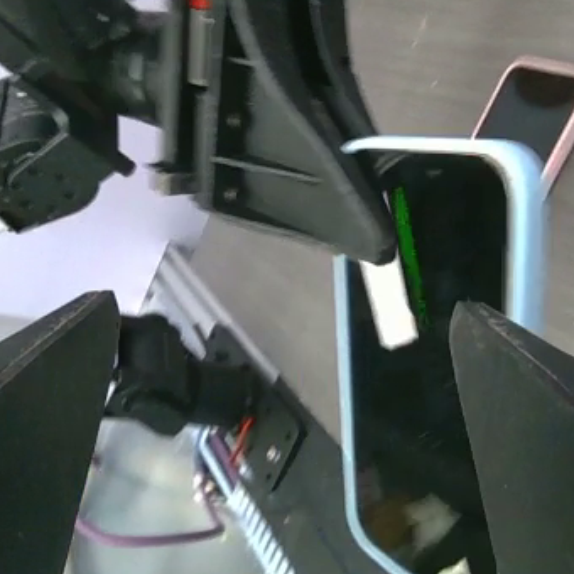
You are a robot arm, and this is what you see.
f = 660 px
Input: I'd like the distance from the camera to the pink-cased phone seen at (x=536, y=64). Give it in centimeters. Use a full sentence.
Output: The distance between the lens and the pink-cased phone seen at (x=536, y=64) is 43.9 cm.
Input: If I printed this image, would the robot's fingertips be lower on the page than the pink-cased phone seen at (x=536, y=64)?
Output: Yes.
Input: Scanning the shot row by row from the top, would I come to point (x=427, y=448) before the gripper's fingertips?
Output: No.
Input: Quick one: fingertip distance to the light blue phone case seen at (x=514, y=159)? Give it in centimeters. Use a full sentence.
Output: The separation between the fingertips and the light blue phone case seen at (x=514, y=159) measures 8.0 cm.
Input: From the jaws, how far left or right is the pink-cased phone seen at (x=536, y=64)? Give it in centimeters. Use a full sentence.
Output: The lateral offset of the pink-cased phone seen at (x=536, y=64) from the gripper fingertips is 16.3 cm right.
